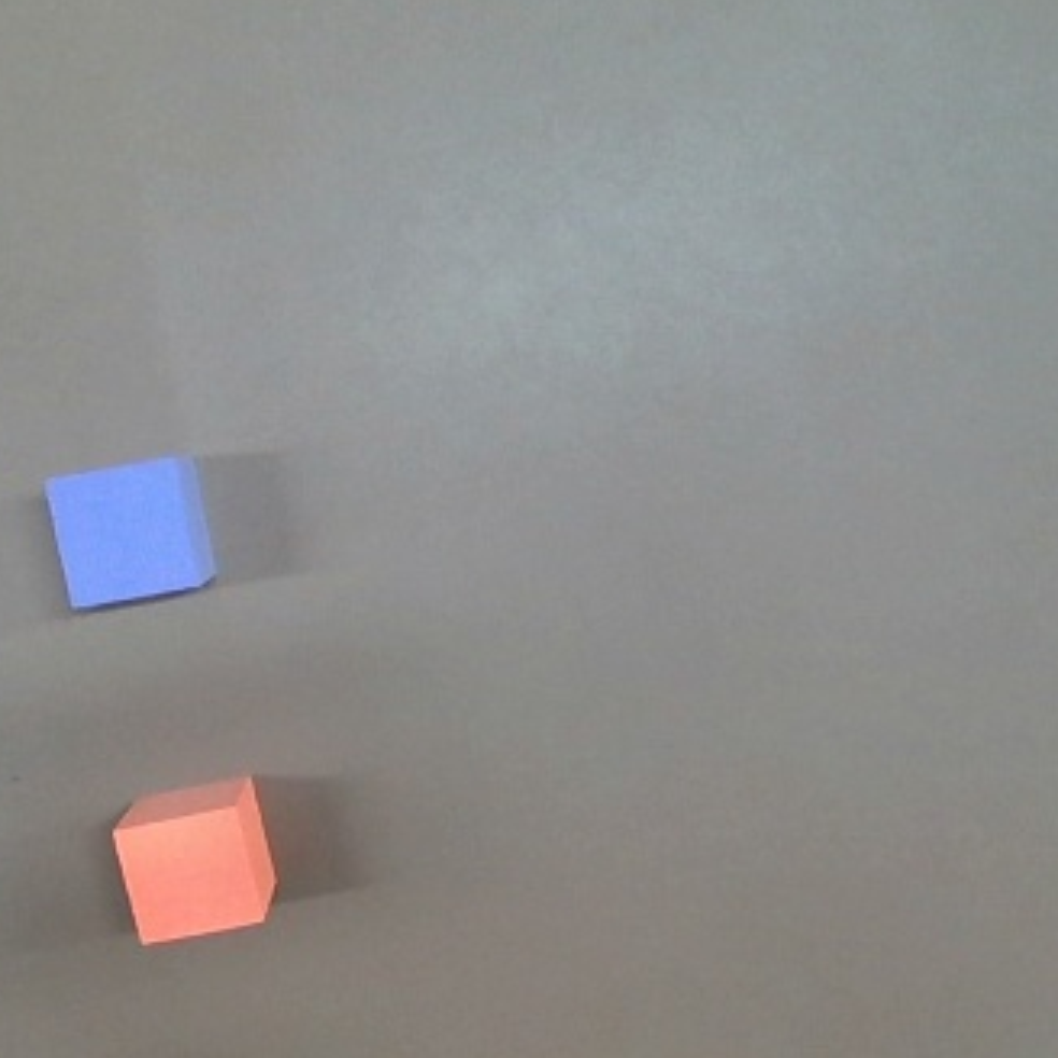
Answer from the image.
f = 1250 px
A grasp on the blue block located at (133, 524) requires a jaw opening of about 0.068 meters.
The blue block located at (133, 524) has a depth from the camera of 0.567 meters.
